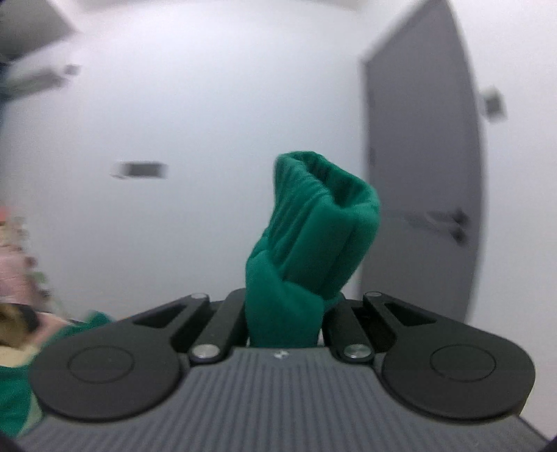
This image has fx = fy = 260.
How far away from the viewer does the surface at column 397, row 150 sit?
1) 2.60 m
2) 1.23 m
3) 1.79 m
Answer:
2
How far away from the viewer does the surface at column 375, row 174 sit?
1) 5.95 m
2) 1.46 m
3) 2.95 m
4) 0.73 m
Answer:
2
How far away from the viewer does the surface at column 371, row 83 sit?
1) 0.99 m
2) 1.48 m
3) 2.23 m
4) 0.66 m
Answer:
2
